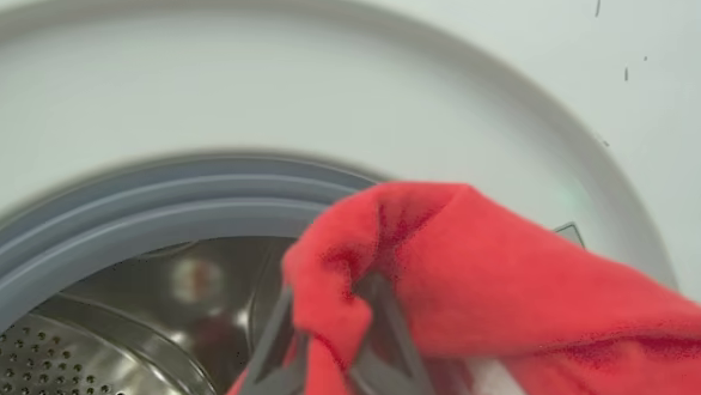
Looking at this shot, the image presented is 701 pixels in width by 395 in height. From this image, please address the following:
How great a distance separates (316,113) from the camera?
229mm

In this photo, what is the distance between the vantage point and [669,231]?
0.841ft

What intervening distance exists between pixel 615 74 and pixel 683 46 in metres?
0.032

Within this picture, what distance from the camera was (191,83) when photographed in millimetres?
217

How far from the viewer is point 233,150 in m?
0.227

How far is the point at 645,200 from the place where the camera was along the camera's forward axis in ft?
0.824

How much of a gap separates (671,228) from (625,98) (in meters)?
0.063

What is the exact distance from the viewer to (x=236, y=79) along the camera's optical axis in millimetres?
220

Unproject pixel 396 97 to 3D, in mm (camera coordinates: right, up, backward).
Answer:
(17, 38, -234)

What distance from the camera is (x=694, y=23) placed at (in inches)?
9.41

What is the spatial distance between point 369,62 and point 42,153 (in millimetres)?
123

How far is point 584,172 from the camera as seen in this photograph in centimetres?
25.6

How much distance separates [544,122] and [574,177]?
30 millimetres

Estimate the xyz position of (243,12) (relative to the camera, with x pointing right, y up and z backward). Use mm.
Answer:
(-37, 63, -212)

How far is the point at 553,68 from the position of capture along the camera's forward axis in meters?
0.230

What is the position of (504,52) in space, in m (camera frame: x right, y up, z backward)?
(0.056, 0.053, -0.225)
